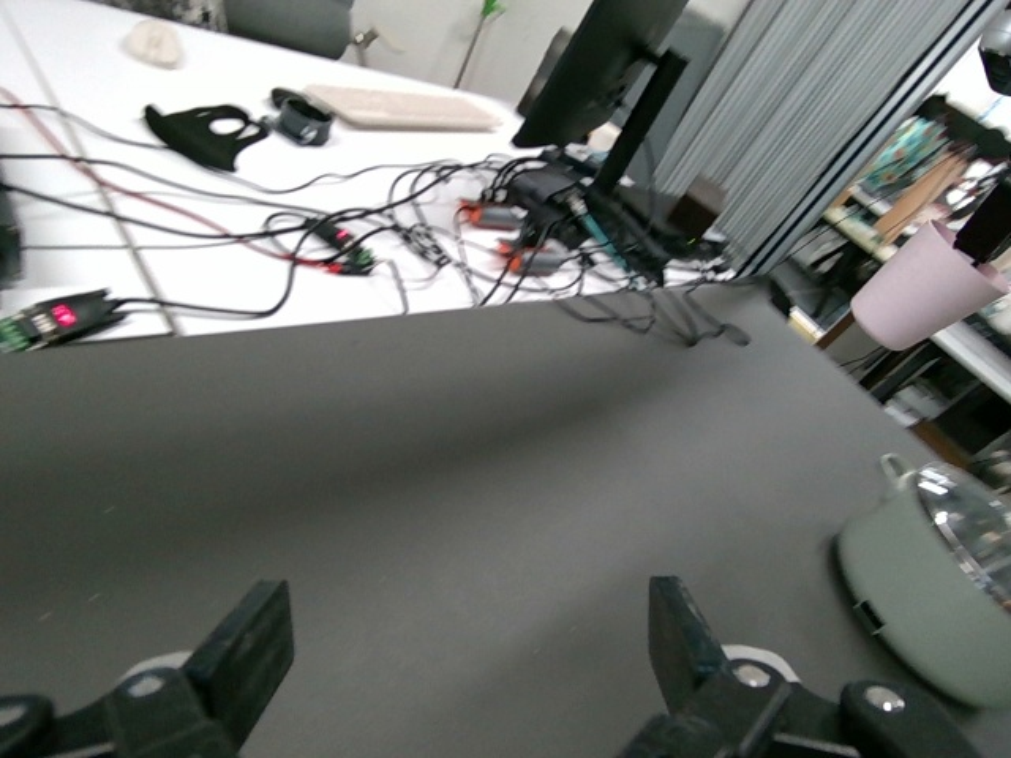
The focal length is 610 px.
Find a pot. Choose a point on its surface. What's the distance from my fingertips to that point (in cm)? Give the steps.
Where the fingertips would meet: at (472, 617), depth ≈ 16.4 cm
Pot: at (924, 561), depth ≈ 62.7 cm
Forward = object depth − fingertip depth = 62.7 − 16.4 = 46.3 cm
Right of the fingertips ≈ 43.8 cm
Down from the fingertips ≈ 11.9 cm
Total distance = √(forward² + right² + down²) = √(46.3² + 43.8² + 11.9²) = 64.8 cm
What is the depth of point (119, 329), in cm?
50.4
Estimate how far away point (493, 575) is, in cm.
50.0
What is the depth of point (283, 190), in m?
0.767
